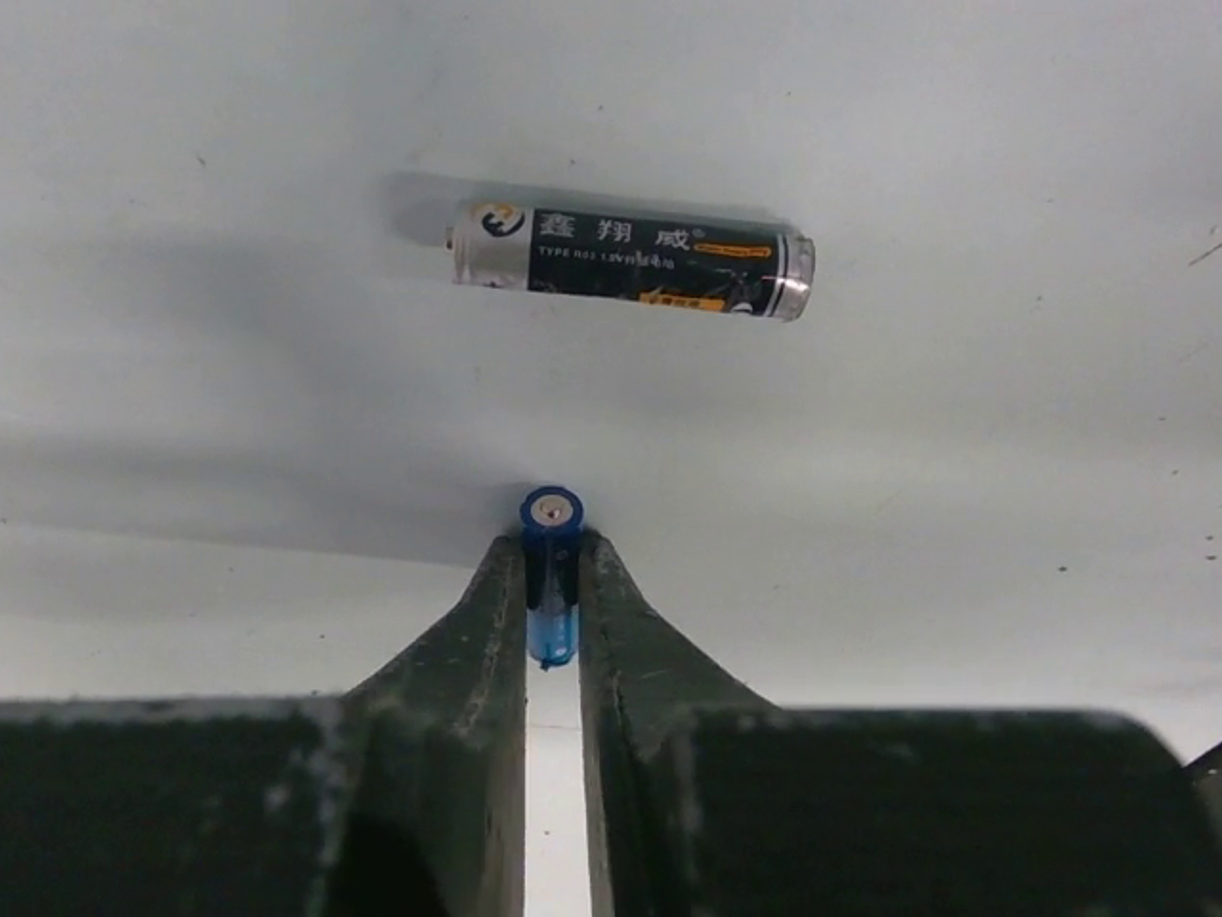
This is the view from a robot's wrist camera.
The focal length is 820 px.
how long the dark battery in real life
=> 0.042 m
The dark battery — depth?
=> 0.094 m
